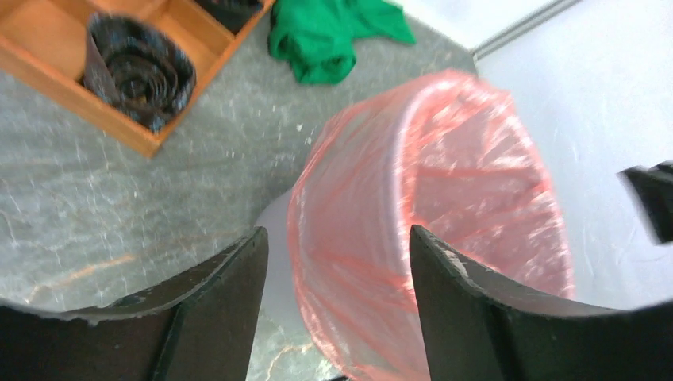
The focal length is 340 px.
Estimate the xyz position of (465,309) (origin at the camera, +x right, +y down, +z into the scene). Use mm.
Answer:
(30, 28, 82)

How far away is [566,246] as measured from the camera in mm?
330

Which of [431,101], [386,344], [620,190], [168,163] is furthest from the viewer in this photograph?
[620,190]

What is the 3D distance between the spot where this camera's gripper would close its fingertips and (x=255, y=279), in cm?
4.1

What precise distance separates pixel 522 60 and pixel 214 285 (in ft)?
3.35

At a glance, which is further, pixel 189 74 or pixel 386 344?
pixel 189 74

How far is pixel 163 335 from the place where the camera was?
0.06 m

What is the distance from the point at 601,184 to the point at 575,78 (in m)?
0.26

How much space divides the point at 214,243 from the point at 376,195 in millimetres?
259

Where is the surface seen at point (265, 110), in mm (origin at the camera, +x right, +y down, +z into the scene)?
(-107, -113, 479)

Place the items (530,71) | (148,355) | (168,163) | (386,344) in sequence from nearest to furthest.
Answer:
(148,355), (386,344), (168,163), (530,71)

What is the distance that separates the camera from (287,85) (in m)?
0.52

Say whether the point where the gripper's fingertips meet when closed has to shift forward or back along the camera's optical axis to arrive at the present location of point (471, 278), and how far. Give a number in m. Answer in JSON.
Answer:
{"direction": "back", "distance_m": 0.061}

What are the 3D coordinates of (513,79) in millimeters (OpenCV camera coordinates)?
(456, -298, 908)

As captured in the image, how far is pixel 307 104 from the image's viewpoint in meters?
0.53

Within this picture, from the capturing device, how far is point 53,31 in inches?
13.47

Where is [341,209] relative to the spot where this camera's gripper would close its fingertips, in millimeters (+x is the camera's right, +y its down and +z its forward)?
(2, -7, 74)

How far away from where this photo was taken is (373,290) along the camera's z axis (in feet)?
0.68

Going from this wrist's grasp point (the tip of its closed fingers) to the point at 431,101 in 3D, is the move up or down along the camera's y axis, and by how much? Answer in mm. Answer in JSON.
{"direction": "up", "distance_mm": 84}

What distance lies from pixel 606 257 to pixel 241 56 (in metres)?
0.81

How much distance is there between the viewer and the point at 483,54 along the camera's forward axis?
3.174 feet

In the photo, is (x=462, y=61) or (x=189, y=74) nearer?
(x=189, y=74)

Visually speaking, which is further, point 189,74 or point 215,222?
point 215,222

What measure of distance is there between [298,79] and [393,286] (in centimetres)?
41.1

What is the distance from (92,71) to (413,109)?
0.911 feet

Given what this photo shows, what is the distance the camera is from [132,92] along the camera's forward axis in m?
0.35

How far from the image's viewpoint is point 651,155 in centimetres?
67.9
